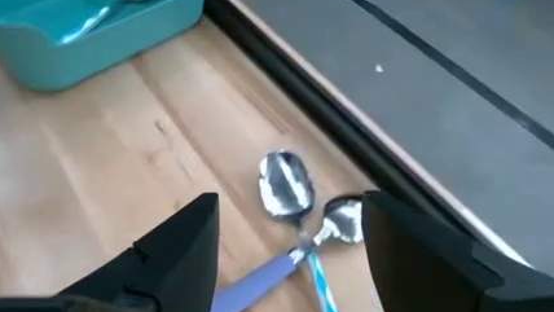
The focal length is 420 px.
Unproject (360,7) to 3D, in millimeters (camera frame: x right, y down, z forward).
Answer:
(397, -713, 2005)

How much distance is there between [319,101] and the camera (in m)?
0.341

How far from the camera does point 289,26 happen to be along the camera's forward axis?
1.850 metres

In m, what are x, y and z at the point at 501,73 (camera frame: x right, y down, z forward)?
(0.959, -0.356, 1.833)

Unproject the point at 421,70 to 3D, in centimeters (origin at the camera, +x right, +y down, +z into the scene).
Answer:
(60.0, -35.8, 177.4)

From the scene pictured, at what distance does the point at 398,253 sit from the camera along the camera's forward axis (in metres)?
0.086

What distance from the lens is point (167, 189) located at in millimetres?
294

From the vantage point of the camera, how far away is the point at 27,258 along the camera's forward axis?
252mm

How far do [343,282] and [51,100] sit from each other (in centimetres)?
26.4

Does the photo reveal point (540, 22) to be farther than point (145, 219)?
Yes

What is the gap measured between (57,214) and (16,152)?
66mm

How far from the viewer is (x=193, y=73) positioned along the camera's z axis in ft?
1.201

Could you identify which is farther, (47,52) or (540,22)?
(540,22)

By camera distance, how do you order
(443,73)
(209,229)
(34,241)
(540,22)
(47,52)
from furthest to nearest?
(540,22)
(443,73)
(47,52)
(34,241)
(209,229)

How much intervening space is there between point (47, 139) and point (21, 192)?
0.047 meters

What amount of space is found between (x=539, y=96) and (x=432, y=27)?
1.759 ft

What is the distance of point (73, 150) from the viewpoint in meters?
0.302

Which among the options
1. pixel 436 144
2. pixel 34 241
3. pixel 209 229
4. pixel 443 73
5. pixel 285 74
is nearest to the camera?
pixel 209 229

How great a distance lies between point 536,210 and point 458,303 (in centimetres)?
159.5

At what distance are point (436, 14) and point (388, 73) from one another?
550 millimetres

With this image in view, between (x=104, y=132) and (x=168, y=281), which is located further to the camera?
(x=104, y=132)

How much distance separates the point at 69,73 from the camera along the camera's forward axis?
320 mm

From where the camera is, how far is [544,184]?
4.914 ft
